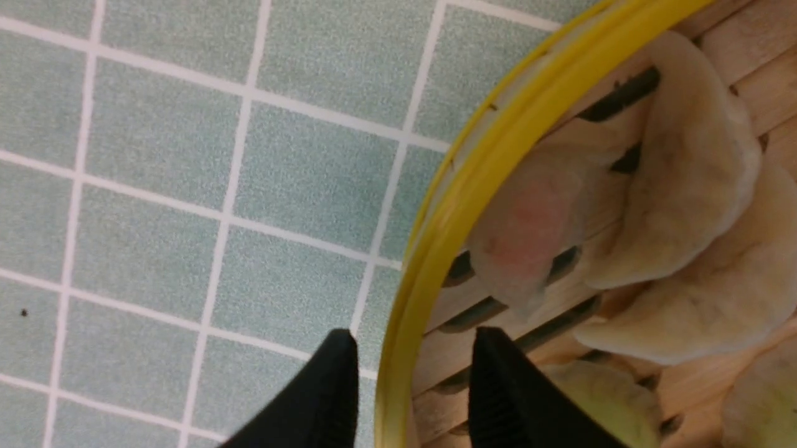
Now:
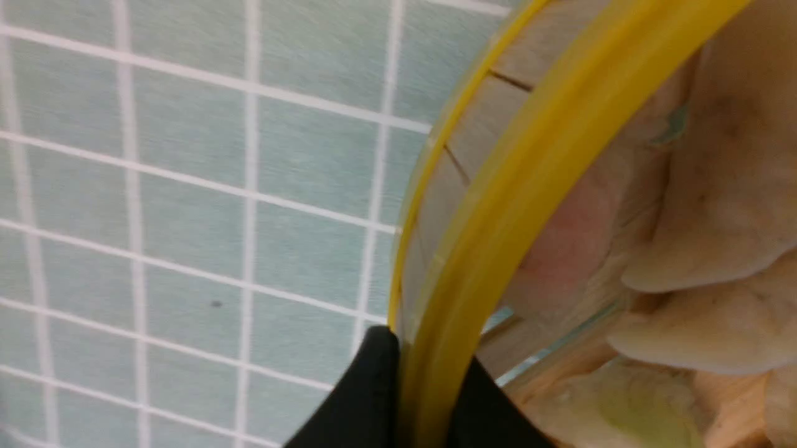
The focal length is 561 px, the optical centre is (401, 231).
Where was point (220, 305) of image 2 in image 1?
[32, 313]
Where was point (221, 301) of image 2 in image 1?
[34, 308]
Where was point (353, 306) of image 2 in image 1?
[200, 318]
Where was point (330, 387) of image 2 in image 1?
[170, 418]
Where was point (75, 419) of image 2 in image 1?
out of view
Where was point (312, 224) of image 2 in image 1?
[148, 215]
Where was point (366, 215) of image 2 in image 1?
[215, 205]
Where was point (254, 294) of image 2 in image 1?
[75, 300]
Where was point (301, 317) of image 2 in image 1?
[135, 331]
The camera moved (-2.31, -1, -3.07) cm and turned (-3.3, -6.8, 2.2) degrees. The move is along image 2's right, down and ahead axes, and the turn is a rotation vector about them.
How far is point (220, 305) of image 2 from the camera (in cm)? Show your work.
Same point in image 1: (32, 313)
Lens distortion: small
Without the rotation = (32, 313) rotated by (3.3, 6.8, -2.2) degrees = (126, 288)
Disparity in x = 126 - 220 = -94 px
Pixels from centre = 126 - 401 = -275 px
Depth = (focal length · move right - pixels from centre · move ahead) / disparity = (561 · (-2.31) - (-275) · (-3.07)) / (-94) = (-1295.91 - 844.25) / (-94) = -2140.16 / (-94) = 22.8 cm
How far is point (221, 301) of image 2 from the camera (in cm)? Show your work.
Same point in image 1: (34, 308)
Lens distortion: small
Without the rotation = (34, 308) rotated by (3.3, 6.8, -2.2) degrees = (127, 283)
Disparity in x = 127 - 221 = -94 px
Pixels from centre = 127 - 401 = -274 px
Depth = (focal length · move right - pixels from centre · move ahead) / disparity = (561 · (-2.31) - (-274) · (-3.07)) / (-94) = (-1295.91 - 841.18) / (-94) = -2137.09 / (-94) = 22.7 cm
